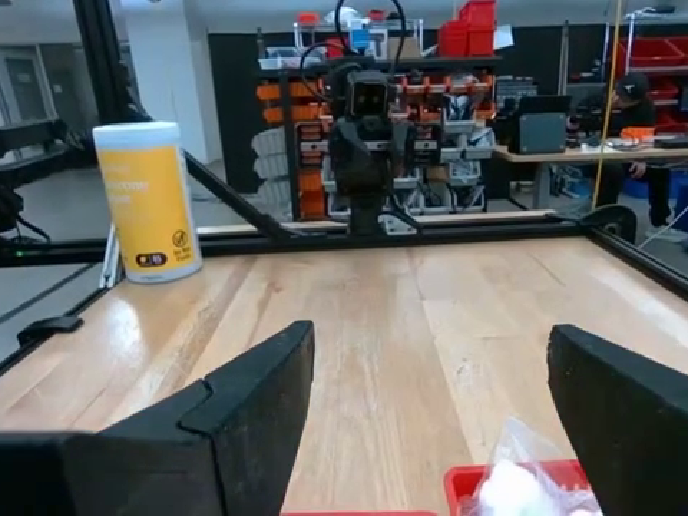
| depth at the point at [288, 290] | 22 in |
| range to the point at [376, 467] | 12 in |
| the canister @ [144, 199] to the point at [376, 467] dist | 16 in |
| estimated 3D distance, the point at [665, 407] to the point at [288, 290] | 20 in |
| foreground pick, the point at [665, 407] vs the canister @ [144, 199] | the point at [665, 407] |
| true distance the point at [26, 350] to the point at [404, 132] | 18 in |
